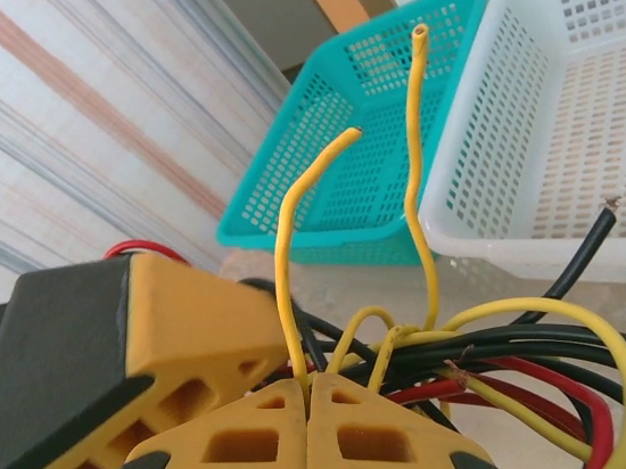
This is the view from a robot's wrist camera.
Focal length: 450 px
camera-to-surface at (330, 297) distance:
49.9 centimetres
the surface at (321, 377) observed depth:
9.0 centimetres
greater camera distance (the surface at (184, 327), the surface at (538, 6)):
the surface at (538, 6)
estimated depth of the surface at (178, 433):
6.9 centimetres
direct distance the surface at (538, 6)–the surface at (330, 297):
37.2 centimetres
the surface at (289, 22) range from camera:
230.7 centimetres
sensor-to-surface at (316, 214) distance:
59.1 centimetres
